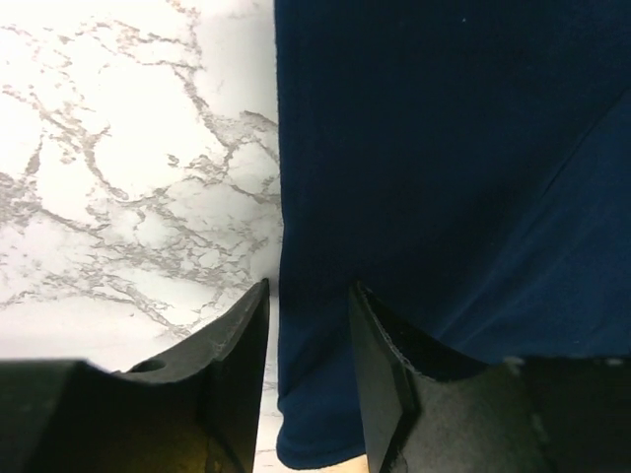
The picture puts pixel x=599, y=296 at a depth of 166 mm.
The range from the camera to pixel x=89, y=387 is 36 mm.
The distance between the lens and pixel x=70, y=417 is 34 mm.
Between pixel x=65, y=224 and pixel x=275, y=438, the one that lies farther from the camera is pixel x=275, y=438.
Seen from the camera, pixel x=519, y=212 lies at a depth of 130 mm.
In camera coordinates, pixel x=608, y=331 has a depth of 186 mm.
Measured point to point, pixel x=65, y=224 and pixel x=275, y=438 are 187 mm apart.
